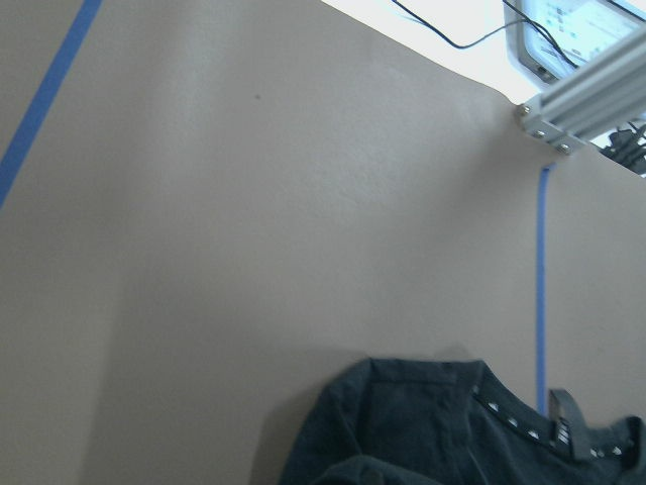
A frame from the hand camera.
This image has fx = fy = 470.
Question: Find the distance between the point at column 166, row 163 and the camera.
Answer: The point at column 166, row 163 sits about 29.6 cm away.

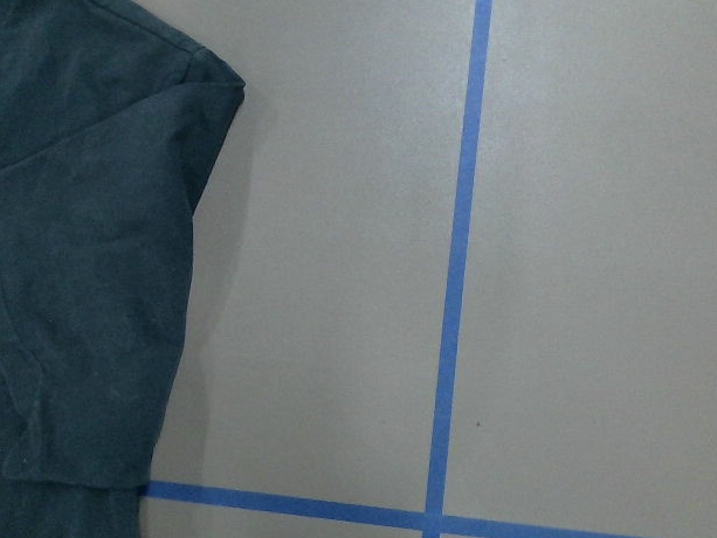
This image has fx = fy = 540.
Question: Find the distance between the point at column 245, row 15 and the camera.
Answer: The point at column 245, row 15 sits about 34.1 cm away.

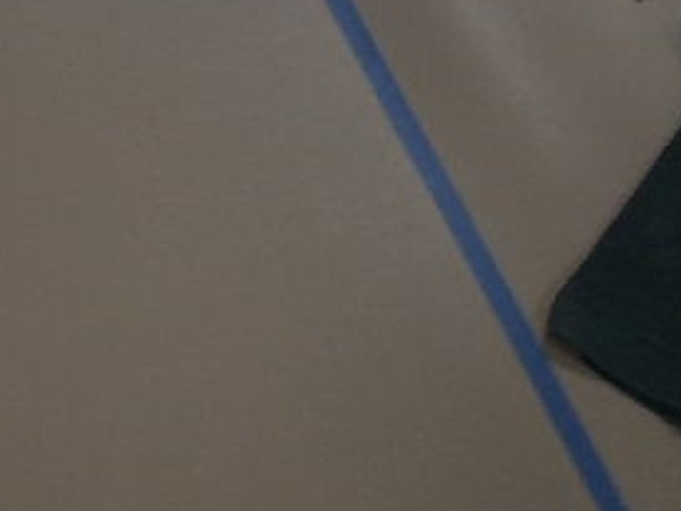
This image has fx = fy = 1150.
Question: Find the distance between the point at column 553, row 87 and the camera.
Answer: The point at column 553, row 87 sits about 48.7 cm away.

